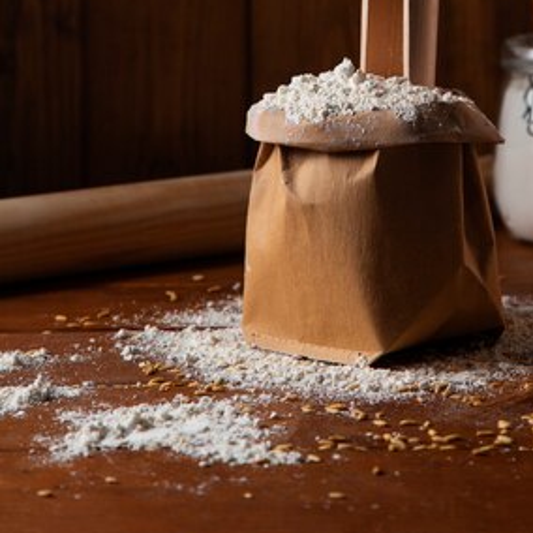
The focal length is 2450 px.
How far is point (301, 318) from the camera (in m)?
1.35
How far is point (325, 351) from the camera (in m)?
1.34
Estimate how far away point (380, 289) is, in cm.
132.4
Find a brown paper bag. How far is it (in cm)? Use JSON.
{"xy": [370, 235], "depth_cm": 132.2}
